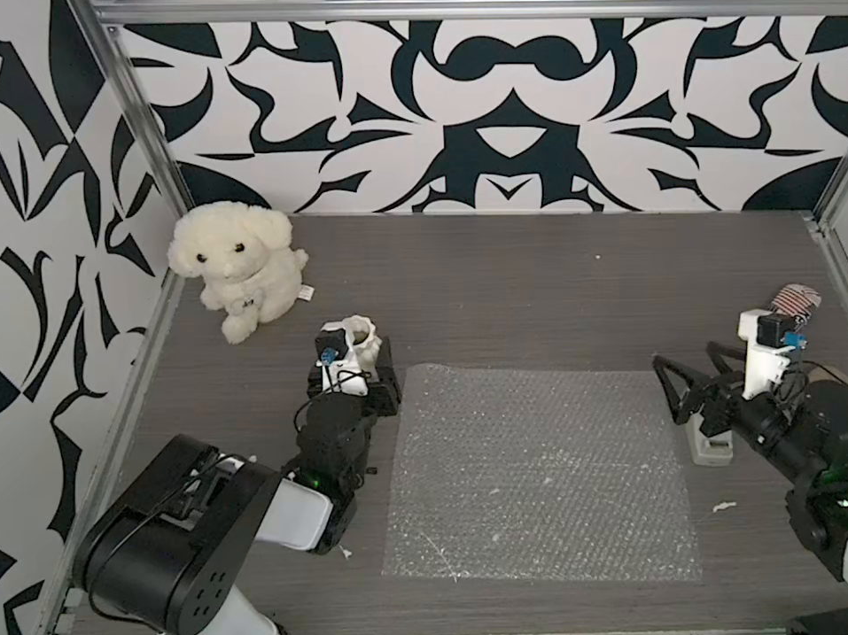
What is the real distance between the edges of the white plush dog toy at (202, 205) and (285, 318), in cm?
22.2
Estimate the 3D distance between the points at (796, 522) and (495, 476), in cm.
39.8
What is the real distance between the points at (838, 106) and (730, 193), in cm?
22.8
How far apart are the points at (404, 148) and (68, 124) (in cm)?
49.7
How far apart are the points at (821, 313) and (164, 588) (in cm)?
99.9
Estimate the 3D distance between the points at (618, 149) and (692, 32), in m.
0.229
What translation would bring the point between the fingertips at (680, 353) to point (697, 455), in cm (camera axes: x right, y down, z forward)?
5.8, 15.2, 11.7
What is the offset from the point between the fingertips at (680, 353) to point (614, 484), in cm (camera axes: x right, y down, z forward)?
-5.9, 18.8, 10.2
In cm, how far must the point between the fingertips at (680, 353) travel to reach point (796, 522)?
22.9
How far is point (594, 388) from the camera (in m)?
1.005
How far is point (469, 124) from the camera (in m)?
1.129
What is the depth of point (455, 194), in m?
1.246
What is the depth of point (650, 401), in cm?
98.7
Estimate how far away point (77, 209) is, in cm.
95.6
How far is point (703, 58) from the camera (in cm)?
103.7
